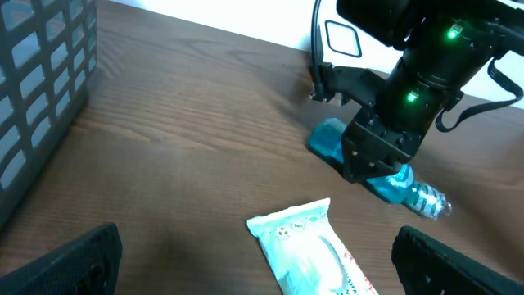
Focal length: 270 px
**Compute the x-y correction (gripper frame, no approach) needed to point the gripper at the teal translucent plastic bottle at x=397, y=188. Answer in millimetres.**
Right by 154 millimetres; down by 103 millimetres.

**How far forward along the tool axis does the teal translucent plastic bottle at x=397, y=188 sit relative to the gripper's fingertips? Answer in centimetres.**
18.4 centimetres.

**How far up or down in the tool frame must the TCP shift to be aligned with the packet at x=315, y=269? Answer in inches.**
Down by 4.0 inches.

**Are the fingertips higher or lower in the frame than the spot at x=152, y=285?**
Higher.

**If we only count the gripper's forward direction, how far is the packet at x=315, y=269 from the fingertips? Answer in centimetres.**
7.2 centimetres.

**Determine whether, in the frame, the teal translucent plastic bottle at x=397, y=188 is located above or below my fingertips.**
Above.

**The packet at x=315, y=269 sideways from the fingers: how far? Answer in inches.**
Right by 1.6 inches.

